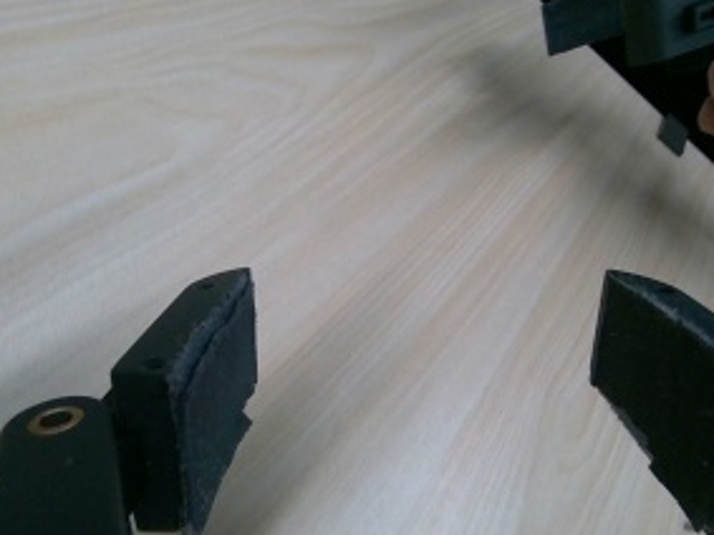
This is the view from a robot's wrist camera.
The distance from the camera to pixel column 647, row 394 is 8.2 centimetres.
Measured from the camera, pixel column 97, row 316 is 13.8 centimetres away.
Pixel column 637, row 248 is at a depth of 27.3 centimetres.
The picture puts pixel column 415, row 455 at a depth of 15.6 centimetres.
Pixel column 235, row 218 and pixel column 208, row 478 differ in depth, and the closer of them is pixel column 208, row 478.
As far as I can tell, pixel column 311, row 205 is 19.0 centimetres from the camera.
